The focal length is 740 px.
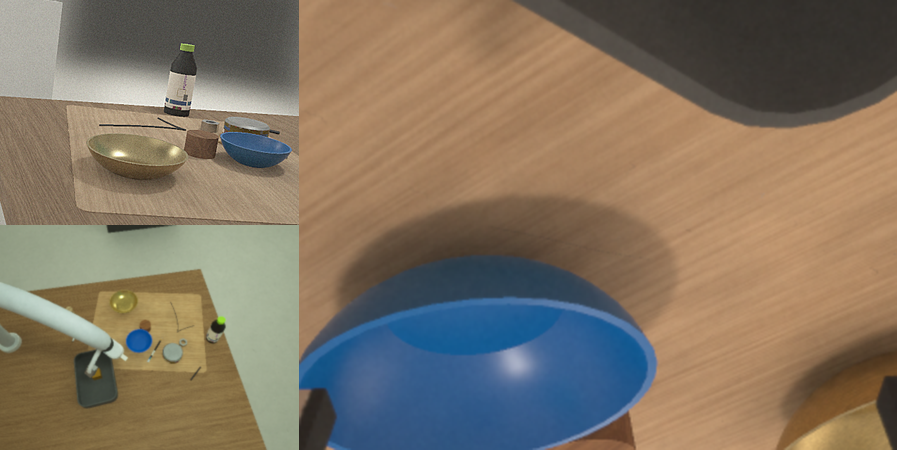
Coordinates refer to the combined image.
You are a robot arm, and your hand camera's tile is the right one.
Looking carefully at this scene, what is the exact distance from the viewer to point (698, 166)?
216 millimetres

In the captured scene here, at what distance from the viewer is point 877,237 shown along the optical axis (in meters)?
0.262

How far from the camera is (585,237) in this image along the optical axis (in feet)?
0.772

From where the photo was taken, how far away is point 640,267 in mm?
254

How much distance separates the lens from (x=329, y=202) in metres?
0.205

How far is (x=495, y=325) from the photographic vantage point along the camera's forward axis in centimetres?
26.2

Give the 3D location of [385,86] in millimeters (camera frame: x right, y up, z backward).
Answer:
(-50, 32, -177)

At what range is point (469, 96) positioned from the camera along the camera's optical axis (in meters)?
0.182

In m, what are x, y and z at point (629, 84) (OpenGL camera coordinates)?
(0.008, 0.035, -0.187)

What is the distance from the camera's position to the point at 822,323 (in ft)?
1.015

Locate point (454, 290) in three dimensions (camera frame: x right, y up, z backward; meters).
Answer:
(-0.037, -0.017, -0.194)

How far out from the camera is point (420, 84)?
0.583 feet
